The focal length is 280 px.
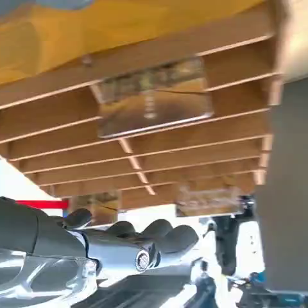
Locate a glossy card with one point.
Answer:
[149, 102]

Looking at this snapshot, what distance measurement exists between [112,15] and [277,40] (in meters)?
0.087

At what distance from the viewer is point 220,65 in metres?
0.162

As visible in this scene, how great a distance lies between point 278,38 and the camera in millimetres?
140

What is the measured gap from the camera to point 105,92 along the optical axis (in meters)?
0.149

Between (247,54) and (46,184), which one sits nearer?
(247,54)

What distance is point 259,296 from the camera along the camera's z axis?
210.4 centimetres

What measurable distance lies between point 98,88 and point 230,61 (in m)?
0.076

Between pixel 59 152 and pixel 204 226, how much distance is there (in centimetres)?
184.6

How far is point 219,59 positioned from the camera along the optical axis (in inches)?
6.40

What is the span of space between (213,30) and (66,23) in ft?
0.279

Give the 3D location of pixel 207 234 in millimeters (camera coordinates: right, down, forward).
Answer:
(359, 556, 1943)

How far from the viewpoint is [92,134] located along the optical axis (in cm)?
20.0

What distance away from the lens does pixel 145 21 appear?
0.150m

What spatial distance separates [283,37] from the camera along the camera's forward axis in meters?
0.137

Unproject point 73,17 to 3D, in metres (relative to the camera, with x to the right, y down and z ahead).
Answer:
(-0.048, -0.081, 0.160)
